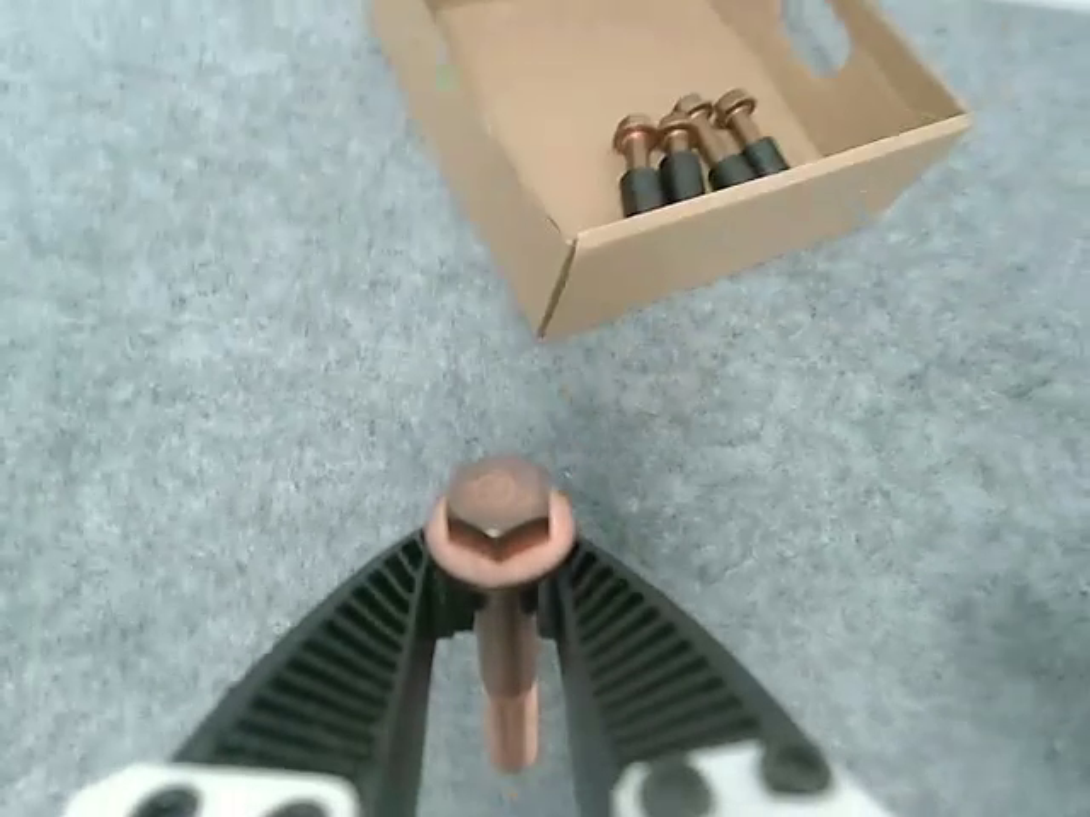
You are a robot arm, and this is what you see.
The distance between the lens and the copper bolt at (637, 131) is 14 inches.
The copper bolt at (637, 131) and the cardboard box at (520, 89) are 2 inches apart.
